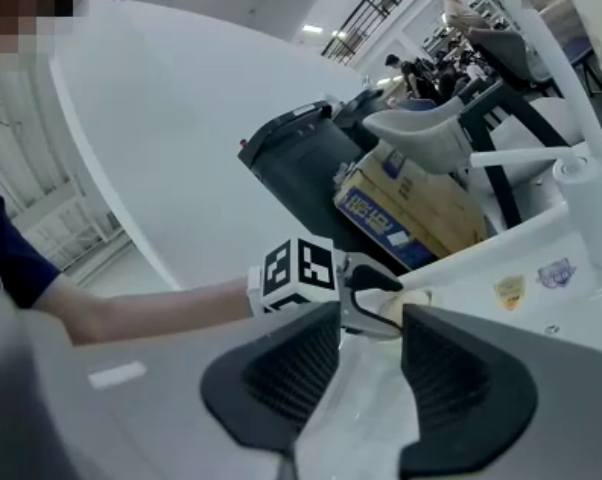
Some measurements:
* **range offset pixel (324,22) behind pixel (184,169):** 3.48 m
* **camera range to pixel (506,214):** 0.39 m
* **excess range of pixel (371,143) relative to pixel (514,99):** 1.07 m
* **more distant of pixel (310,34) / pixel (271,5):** Pixel (310,34)
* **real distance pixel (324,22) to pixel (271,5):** 1.36 m
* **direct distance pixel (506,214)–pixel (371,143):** 1.09 m
